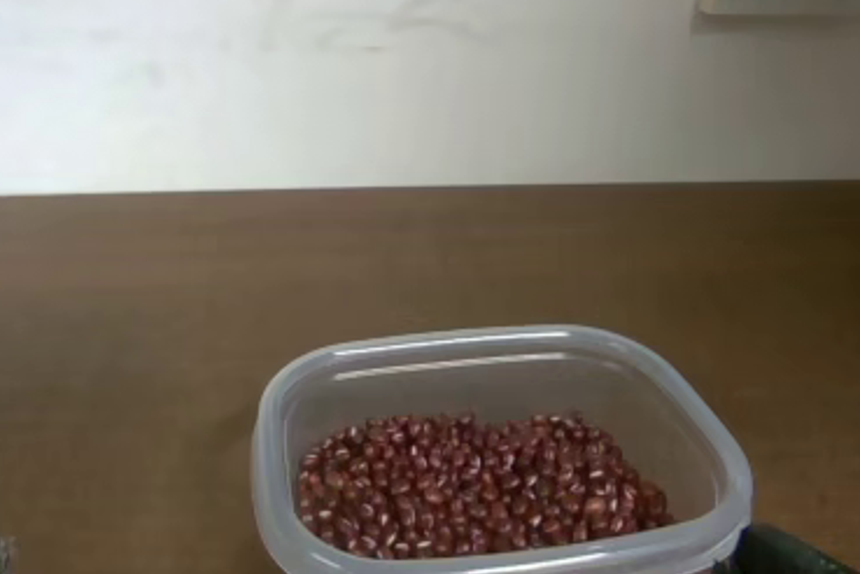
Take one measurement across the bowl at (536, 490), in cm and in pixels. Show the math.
Real span ≈ 15.8 cm
Edges: (259, 525), (747, 464)
Span in pixels = √((747 − 259)² + (525 − 464)²) = 492 px
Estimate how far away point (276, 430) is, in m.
0.26
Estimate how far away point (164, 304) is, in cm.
46.8
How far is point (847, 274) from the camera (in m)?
0.52
